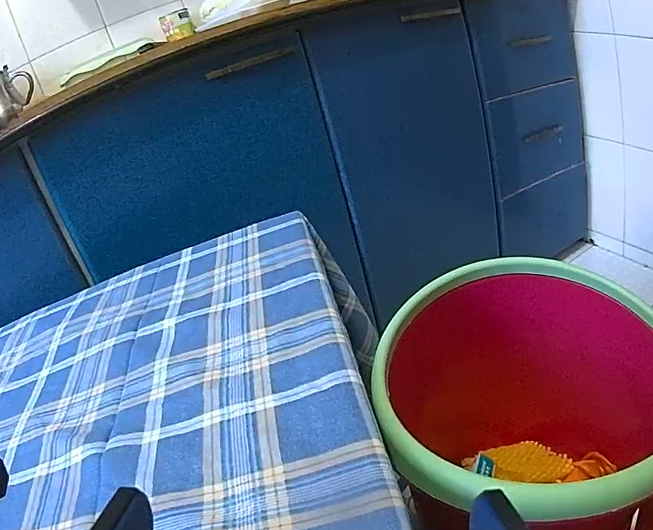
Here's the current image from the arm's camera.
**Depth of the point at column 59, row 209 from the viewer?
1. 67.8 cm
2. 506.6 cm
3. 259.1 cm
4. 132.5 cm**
1. 67.8 cm

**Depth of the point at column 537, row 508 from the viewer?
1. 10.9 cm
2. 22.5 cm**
2. 22.5 cm

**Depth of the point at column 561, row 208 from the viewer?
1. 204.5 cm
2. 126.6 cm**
2. 126.6 cm

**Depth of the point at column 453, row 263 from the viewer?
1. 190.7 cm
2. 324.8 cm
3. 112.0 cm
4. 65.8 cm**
3. 112.0 cm

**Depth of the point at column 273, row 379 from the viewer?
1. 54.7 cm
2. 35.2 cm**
2. 35.2 cm

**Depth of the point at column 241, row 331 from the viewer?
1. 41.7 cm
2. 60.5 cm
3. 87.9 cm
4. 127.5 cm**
1. 41.7 cm

